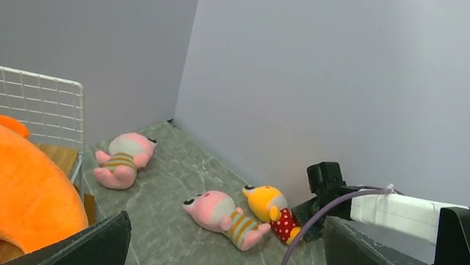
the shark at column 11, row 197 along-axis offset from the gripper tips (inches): 1.7
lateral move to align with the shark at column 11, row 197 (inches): left: 5.3
